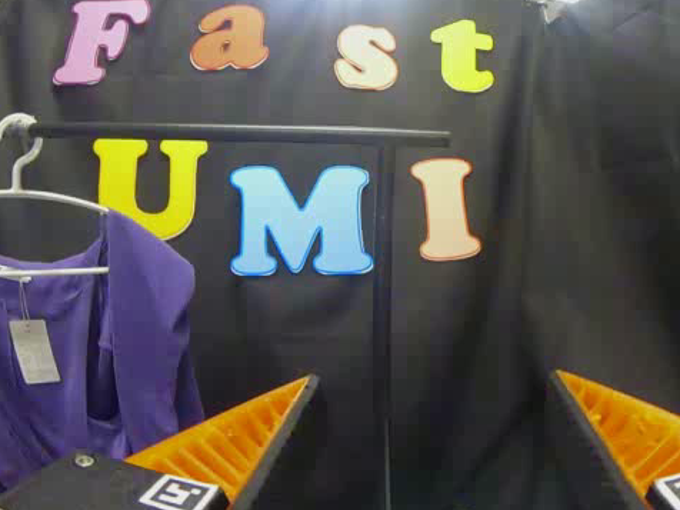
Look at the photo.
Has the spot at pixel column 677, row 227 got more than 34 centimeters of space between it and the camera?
yes
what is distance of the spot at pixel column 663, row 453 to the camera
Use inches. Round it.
That's 3 inches.
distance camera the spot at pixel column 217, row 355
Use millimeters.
1103 millimeters.
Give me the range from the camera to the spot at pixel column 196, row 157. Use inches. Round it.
It's about 46 inches away.
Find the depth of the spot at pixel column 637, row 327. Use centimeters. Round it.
Around 78 centimeters.
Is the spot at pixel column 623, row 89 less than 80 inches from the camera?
yes
